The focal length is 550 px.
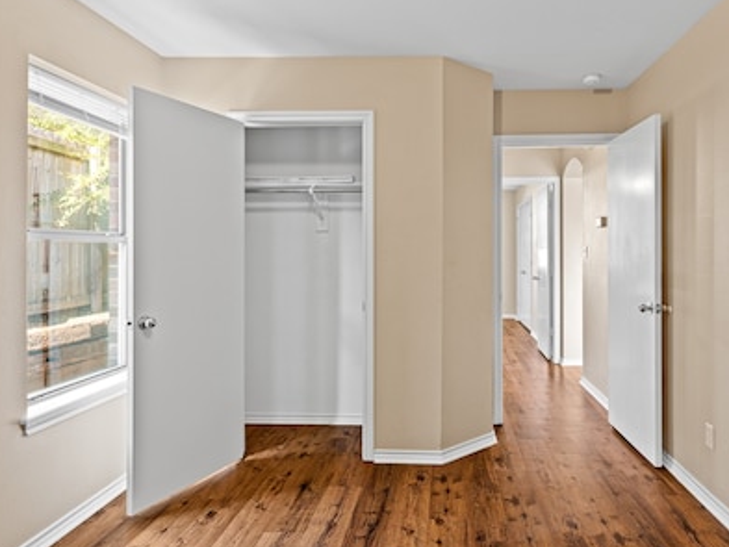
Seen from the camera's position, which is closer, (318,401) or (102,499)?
(102,499)

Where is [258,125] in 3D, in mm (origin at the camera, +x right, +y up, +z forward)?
(-637, 925, 3496)

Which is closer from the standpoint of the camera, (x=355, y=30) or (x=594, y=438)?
(x=355, y=30)

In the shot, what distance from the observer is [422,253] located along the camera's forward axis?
10.7 ft

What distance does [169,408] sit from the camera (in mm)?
2966

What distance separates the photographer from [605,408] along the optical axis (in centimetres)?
415

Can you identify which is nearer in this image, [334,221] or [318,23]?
[318,23]

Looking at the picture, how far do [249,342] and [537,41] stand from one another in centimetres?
283

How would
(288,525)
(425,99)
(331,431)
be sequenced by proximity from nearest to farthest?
(288,525) < (425,99) < (331,431)

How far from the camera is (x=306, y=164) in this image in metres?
4.05

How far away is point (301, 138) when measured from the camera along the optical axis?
4040 millimetres

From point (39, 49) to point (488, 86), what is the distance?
7.90ft

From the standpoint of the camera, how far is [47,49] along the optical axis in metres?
2.58

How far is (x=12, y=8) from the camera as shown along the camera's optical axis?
7.81ft

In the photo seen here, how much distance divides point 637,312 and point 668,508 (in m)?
1.16

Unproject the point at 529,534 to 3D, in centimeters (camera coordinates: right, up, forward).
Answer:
(74, -116, 241)

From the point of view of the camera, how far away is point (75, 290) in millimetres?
2964

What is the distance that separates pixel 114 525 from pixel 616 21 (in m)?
3.45

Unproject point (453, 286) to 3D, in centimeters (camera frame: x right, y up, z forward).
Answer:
(56, -8, 333)

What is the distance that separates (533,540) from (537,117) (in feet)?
9.16

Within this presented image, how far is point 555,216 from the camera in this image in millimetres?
6008

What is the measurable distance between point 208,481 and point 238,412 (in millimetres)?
400

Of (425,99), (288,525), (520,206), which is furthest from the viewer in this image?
(520,206)
